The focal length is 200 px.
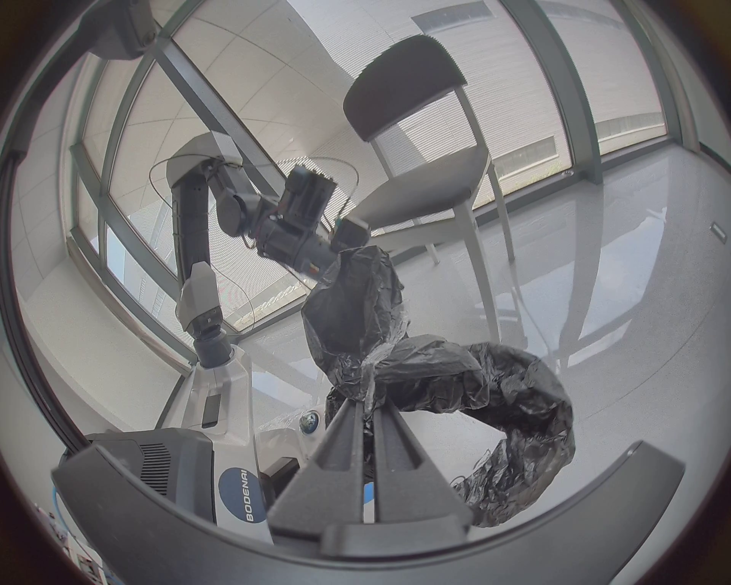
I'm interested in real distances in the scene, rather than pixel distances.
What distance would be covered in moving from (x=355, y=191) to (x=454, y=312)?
2.391ft

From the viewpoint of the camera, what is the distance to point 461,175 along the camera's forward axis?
27.8 cm

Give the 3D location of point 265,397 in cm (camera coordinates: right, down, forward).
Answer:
(-53.2, 55.3, 90.0)

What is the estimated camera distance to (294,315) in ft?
4.313

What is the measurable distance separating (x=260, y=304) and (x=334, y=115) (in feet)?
4.612

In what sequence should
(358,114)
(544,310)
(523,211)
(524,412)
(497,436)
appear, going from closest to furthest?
(524,412)
(497,436)
(544,310)
(358,114)
(523,211)

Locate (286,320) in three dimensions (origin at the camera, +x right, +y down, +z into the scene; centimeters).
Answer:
(-56.6, 19.2, 133.8)

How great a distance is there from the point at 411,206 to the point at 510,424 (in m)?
0.362

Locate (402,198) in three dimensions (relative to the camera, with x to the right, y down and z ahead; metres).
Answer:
(0.068, -0.175, 0.342)

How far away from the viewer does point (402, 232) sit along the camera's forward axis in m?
0.380

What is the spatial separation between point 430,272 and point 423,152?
2.020ft

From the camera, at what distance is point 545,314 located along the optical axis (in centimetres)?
43.2

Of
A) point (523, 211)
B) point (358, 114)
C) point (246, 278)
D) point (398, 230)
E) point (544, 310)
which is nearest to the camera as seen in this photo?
point (398, 230)

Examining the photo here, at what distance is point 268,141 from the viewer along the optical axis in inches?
31.99

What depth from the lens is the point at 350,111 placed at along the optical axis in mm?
517

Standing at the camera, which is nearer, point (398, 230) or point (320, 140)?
point (398, 230)

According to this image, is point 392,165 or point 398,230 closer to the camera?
point 398,230

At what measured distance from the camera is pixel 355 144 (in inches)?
30.55

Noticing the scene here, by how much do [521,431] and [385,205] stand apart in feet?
1.426

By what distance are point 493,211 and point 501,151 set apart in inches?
12.00

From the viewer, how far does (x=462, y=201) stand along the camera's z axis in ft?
0.834

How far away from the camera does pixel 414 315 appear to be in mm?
736

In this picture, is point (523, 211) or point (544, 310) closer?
point (544, 310)
